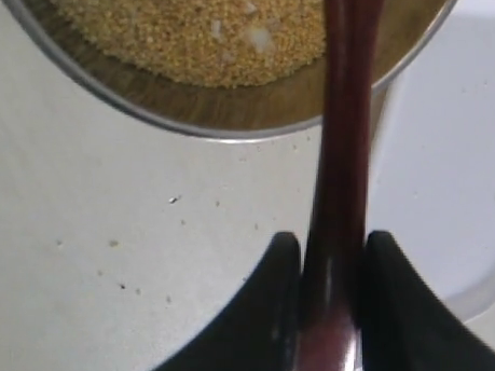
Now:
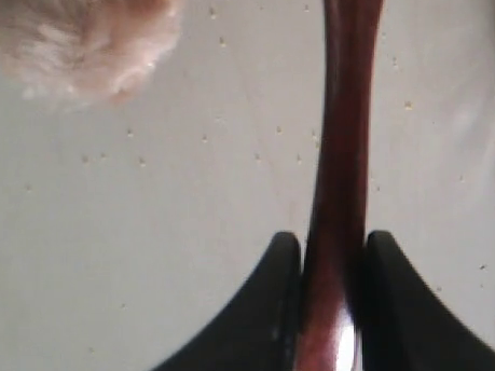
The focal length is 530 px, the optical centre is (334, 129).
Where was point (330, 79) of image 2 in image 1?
moved
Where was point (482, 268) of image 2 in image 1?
[173, 200]
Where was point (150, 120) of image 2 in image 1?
out of view
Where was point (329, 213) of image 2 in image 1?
moved
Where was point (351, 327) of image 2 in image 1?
moved
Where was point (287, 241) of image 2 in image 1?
on the gripper
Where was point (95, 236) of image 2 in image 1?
out of view
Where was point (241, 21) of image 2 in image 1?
out of view
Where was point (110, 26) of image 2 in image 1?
out of view
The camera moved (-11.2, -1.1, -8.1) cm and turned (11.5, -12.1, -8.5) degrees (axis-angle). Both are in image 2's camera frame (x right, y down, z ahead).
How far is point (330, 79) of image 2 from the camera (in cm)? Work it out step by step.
Match in image 1: it moved, so can't triangulate
Depth ≈ 10.1 cm
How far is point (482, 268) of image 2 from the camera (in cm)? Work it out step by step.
Match in image 1: (173, 200)
Lens distortion: small
Without the rotation = (173, 200) rotated by (-11.5, 12.1, 8.5) degrees = (269, 290)
Disparity in x = 269 - 482 = -213 px
Pixels from centre = 269 - 334 = -65 px
Depth = (focal length * move right - pixels from centre * move ahead) / disparity = (530 * (-11.2) - (-65) * (-8.1)) / (-213) = (-5936 - 526.5) / (-213) = -6462.5 / (-213) = 30.3 cm
